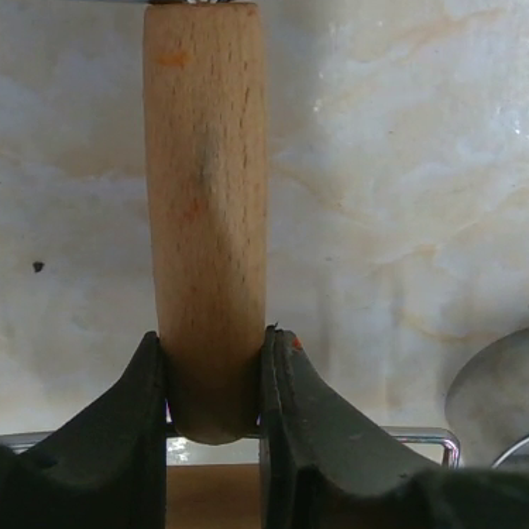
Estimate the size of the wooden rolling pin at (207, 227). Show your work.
Physical size ~ 8.8 cm
Edges: (202, 5), (212, 443)
Size in the image = sqrt((212 - 202)**2 + (443 - 5)**2) = 438 px
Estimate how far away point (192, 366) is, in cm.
12.7
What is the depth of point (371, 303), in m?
0.18
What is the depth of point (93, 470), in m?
0.07
